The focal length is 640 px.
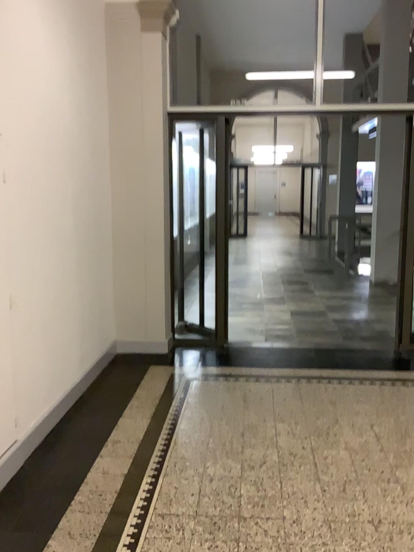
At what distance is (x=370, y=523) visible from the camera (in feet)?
9.10

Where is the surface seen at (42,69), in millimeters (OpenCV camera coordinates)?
(-987, -1238, 3879)

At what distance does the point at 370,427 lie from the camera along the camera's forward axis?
3.86m

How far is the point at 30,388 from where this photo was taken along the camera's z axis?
12.0ft

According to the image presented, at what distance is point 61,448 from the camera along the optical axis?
3607mm

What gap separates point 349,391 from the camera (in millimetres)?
4501

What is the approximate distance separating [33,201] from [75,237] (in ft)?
3.20

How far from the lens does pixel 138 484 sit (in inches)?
124

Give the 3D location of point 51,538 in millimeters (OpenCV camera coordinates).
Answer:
(-647, 1095, 2676)

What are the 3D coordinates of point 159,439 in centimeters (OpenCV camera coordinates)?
(-27, 94, 369)

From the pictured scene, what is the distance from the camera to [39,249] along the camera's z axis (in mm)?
3766

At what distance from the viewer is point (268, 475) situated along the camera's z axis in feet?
10.7

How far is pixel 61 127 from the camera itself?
4.27 m
